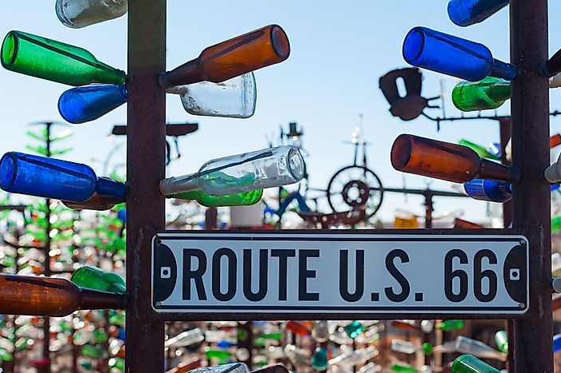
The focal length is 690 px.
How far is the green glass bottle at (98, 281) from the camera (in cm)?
156.8
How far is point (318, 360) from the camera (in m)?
6.863
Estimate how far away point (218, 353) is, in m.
8.297
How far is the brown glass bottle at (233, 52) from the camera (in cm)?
135.3
